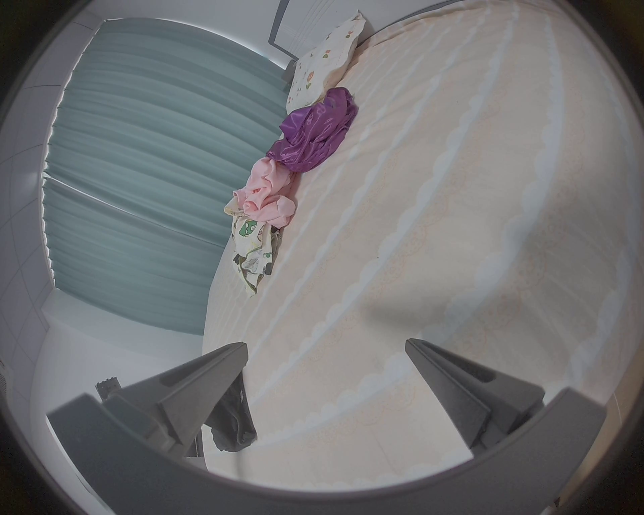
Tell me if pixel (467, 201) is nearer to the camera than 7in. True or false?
true
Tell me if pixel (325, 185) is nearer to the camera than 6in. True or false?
false
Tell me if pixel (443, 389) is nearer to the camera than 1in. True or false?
false
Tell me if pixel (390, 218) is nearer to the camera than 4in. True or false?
false
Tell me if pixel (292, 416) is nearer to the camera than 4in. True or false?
false
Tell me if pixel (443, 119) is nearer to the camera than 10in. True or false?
true
